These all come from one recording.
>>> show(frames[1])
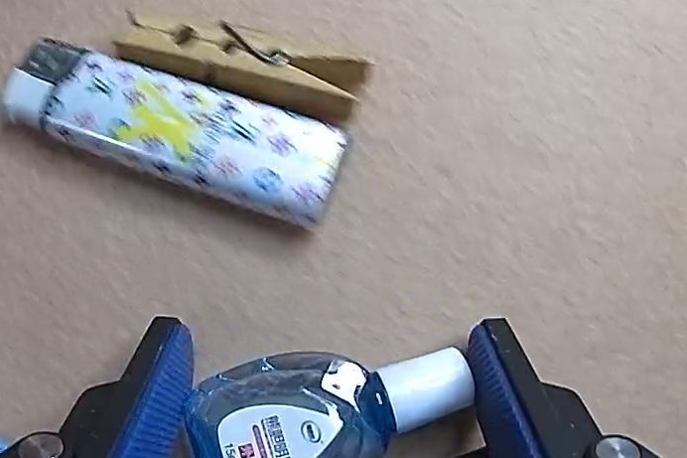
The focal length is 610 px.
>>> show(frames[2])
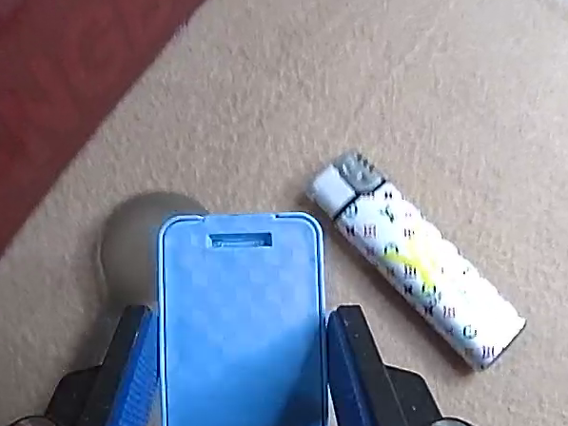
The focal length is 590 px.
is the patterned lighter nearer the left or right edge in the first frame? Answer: left
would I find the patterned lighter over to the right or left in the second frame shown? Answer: right
